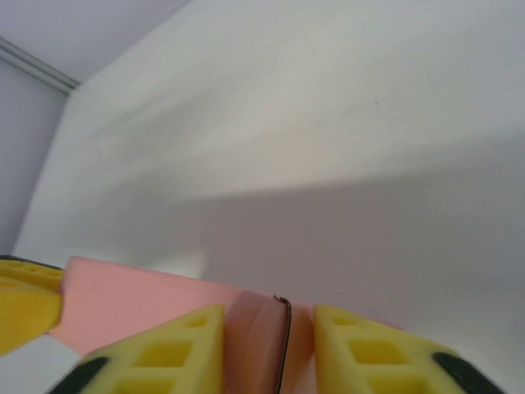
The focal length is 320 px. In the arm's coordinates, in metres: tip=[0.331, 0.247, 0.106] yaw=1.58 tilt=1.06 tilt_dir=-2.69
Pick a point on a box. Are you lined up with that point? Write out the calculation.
Box: at (139, 299)
Going straight down, the gripper lands at: (267, 318)
Offset right in the picture ≈ -0.058 m
Offset up in the picture ≈ 0.011 m
Picture right, in the arm's axes = (cos(yaw), sin(yaw)) = (cos(1.58), sin(1.58)) = (-0.009, 1.000)
Picture up, in the arm's axes = (-sin(yaw), cos(yaw)) = (-1.000, -0.009)
Move = offset right × picture right + offset up × picture up = -0.058 × (-0.009, 1.000) + 0.011 × (-1.000, -0.009) = (-0.010, -0.058) m
New position = tip + move = (0.331, 0.247) + (-0.010, -0.058) = (0.321, 0.189) m
Distance to move = √((-0.010)² + (-0.058)²) = 0.059 m
Lined up (within 0.02 m)? 0.059 ≥ 0.02, so no
